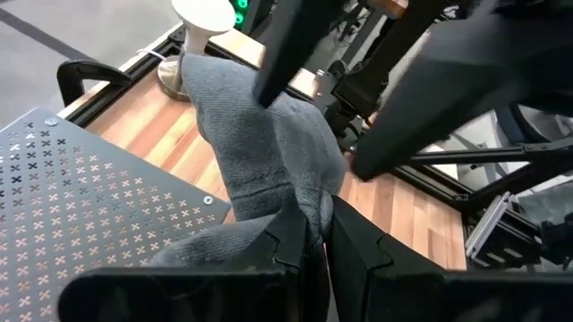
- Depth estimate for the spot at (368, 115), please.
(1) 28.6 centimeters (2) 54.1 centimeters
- (2)
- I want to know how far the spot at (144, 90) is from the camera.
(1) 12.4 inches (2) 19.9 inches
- (2)
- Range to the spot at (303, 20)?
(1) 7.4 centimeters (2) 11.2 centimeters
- (1)
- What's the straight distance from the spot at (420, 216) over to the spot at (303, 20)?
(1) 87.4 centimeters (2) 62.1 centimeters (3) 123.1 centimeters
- (2)
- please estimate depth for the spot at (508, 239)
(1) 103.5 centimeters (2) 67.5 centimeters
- (2)
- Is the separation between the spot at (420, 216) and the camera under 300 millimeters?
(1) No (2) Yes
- (1)
